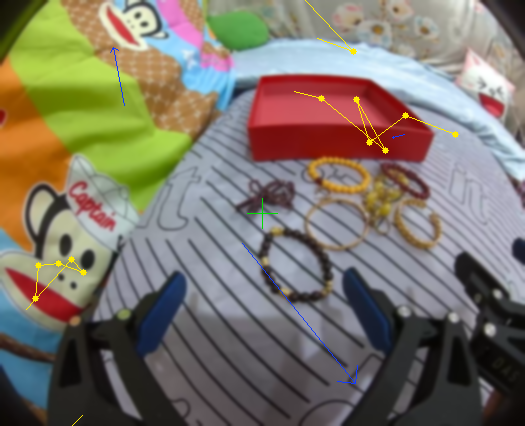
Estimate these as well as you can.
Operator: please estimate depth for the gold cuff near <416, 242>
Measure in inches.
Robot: Close to 5.9 inches.
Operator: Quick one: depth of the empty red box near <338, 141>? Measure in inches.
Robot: It's about 8.5 inches away.
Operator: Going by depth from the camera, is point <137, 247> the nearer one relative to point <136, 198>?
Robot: Yes
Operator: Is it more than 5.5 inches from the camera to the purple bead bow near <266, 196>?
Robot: Yes
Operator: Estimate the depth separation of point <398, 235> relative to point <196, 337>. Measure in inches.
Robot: Point <398, 235> is 1.3 inches farther back.
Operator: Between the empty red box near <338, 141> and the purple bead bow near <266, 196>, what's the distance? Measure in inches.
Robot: It comes to 4.3 inches.
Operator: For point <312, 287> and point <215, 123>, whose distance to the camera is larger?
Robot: Point <215, 123>, it's more distant.
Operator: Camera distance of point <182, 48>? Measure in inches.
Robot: It's roughly 12.9 inches from the lens.
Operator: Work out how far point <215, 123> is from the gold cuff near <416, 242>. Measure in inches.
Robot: Looks like 13.7 inches.
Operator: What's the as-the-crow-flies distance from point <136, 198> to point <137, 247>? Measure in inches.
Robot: I get 3.7 inches.
